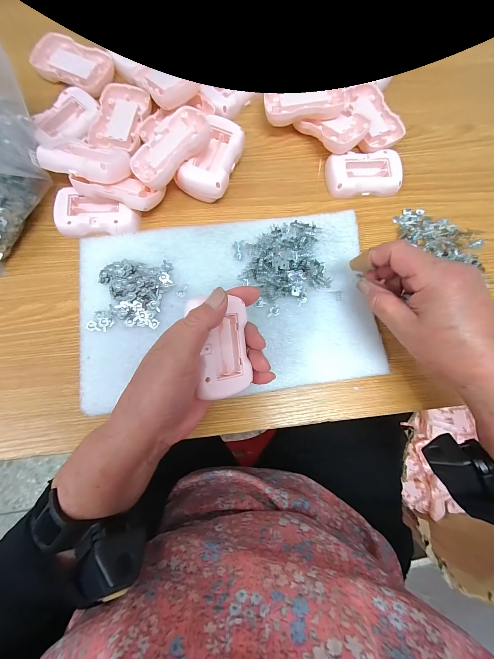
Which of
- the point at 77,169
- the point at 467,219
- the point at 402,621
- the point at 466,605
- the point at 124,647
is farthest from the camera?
the point at 466,605

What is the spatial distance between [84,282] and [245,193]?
0.207m

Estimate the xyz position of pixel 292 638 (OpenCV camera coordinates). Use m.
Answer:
(0.029, 0.198, 0.165)

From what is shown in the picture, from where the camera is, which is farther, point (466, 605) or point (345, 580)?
point (466, 605)

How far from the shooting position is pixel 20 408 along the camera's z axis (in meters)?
0.262

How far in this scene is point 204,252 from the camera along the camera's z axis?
0.920 ft

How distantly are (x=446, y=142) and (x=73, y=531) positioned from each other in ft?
1.847

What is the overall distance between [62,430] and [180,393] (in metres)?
0.168

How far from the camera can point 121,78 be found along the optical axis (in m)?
0.325

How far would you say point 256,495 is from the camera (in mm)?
304

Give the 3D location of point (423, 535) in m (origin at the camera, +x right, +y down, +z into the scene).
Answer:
(0.369, 0.431, 0.538)

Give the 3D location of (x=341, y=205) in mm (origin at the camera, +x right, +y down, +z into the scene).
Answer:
(113, -148, 306)

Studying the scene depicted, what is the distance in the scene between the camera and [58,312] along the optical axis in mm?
275

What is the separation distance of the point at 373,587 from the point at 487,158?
1.594 ft

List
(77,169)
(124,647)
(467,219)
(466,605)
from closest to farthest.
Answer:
(124,647) < (77,169) < (467,219) < (466,605)

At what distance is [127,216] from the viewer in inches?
10.93

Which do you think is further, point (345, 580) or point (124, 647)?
point (345, 580)

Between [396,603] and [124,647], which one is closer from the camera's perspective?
[124,647]

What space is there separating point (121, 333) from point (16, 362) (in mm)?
120

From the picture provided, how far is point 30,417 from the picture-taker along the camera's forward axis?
25.9 cm

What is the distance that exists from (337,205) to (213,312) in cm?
22.4

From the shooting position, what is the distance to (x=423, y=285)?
194mm

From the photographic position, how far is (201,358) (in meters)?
0.202
